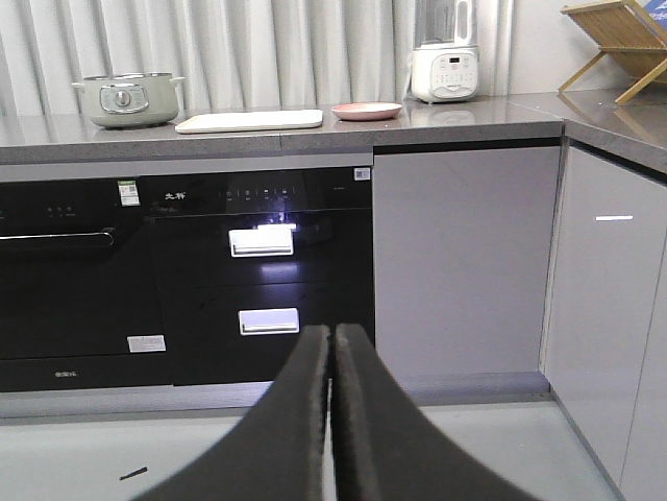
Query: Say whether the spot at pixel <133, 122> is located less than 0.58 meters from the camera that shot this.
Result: No.
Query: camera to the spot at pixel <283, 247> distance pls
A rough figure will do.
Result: 1.4 meters.
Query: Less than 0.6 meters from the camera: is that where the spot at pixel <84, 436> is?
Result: No.
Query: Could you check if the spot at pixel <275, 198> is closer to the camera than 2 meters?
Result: Yes.
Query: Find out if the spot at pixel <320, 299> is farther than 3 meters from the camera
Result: No.
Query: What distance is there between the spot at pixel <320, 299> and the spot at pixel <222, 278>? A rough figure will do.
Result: 0.3 meters.
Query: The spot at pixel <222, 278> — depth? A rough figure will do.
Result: 1.4 meters.
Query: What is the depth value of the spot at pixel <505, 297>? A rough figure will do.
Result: 1.4 meters.
